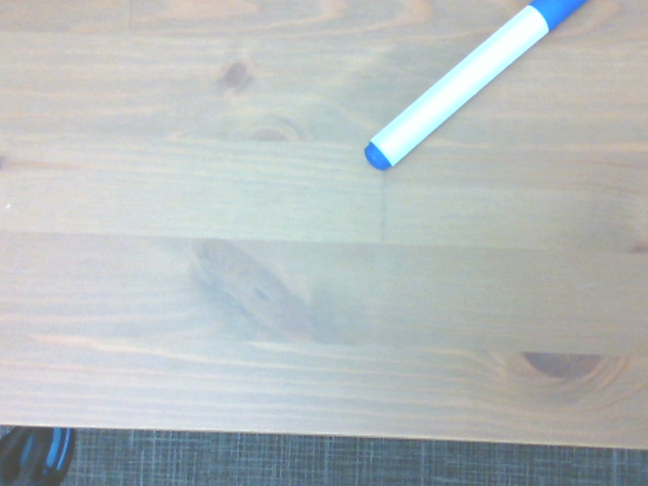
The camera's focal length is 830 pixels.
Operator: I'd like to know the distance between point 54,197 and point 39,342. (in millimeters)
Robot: 66 millimeters
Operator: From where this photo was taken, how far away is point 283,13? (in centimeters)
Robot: 37.7 centimeters
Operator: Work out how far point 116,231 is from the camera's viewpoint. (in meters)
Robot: 0.380 meters
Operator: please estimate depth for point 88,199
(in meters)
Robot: 0.381 meters
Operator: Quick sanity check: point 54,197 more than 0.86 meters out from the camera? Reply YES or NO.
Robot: NO
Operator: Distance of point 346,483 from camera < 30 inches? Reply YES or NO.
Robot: NO
